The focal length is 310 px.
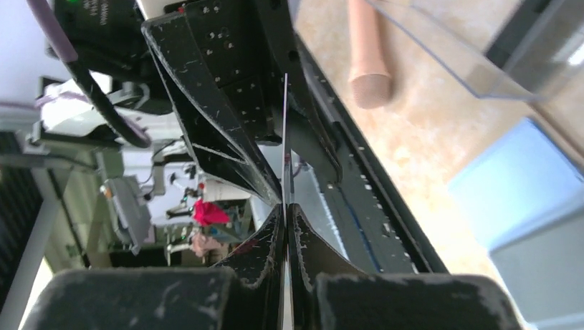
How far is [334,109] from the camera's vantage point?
518 mm

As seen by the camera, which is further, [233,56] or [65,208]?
[65,208]

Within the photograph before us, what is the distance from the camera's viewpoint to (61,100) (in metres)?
0.385

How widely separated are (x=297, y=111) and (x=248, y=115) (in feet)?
0.144

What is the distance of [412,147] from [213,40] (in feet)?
0.819

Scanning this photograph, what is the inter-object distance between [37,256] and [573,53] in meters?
5.224

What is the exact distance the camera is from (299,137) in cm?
19.9

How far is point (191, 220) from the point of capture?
3.119 meters

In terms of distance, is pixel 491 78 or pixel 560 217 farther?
pixel 491 78

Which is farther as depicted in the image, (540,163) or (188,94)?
(540,163)

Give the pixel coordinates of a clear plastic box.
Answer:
(451, 53)

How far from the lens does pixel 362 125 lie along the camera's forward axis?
1.446ft

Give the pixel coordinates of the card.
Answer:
(284, 149)

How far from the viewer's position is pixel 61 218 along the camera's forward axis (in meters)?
4.334

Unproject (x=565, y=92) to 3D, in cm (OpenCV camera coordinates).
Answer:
(18.5, -4.9, 20.5)

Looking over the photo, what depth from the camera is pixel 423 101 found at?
328mm

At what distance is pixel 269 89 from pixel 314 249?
0.473 ft

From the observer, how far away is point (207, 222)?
9.856 feet

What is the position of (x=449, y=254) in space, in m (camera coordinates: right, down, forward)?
(0.154, 0.087, 0.298)
